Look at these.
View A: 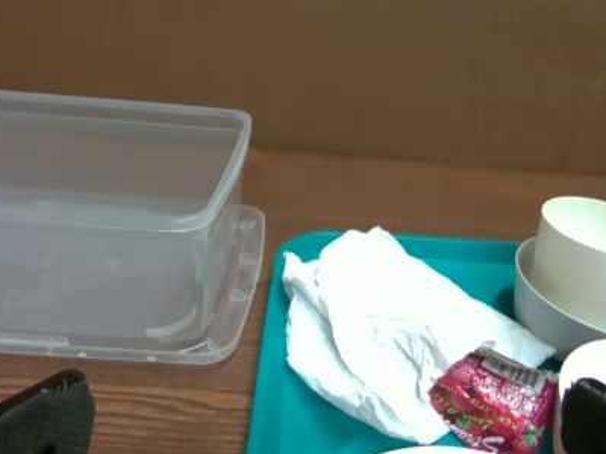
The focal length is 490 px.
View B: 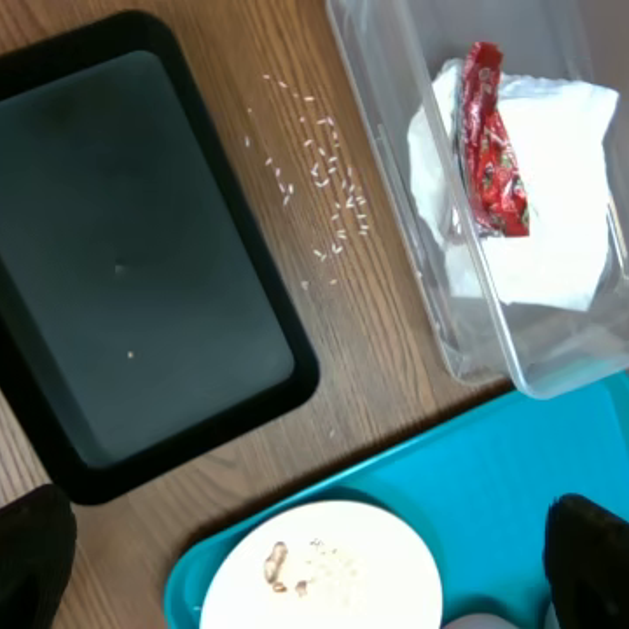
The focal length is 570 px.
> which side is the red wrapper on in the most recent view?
right
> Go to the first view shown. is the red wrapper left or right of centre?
right
